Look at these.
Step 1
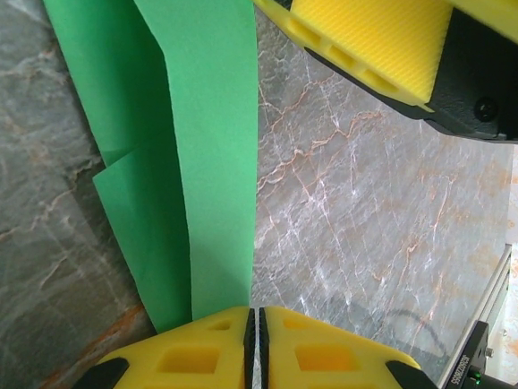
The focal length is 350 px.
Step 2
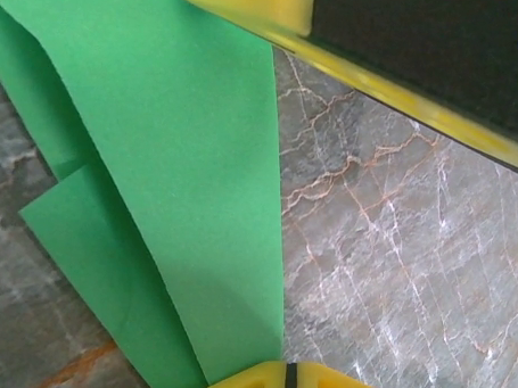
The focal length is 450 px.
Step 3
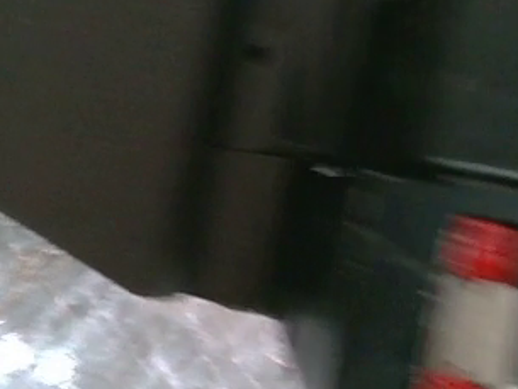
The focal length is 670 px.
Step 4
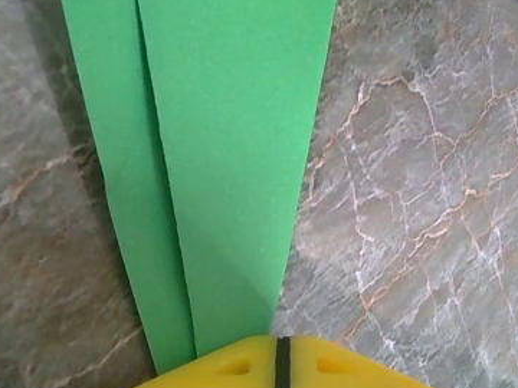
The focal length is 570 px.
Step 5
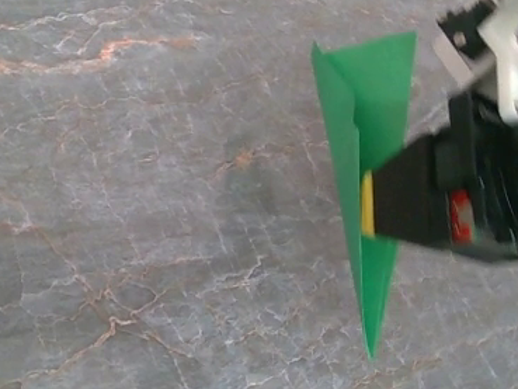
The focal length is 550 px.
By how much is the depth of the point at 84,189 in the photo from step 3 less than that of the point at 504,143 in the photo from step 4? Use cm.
5.6cm
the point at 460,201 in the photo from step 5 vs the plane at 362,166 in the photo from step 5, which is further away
The plane at 362,166 in the photo from step 5
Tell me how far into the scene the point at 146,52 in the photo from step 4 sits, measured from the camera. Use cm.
About 7.1cm
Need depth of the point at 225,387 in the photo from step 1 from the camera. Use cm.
About 5.6cm
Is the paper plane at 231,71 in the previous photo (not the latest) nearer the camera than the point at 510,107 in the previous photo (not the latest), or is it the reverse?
The paper plane at 231,71 in the previous photo (not the latest)
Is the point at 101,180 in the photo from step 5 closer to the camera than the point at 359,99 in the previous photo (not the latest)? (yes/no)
No
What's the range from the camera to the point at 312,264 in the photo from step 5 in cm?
About 36.5cm
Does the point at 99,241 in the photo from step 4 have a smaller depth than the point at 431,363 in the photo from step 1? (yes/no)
Yes
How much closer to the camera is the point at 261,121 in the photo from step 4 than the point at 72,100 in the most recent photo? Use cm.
24.1cm
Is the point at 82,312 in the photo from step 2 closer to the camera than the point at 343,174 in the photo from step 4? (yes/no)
Yes
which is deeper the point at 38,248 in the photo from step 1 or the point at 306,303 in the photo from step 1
The point at 306,303 in the photo from step 1
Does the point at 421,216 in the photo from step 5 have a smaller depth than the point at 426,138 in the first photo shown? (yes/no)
No
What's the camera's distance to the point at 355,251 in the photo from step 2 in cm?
About 10.5cm
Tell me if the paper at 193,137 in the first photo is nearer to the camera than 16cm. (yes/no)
Yes
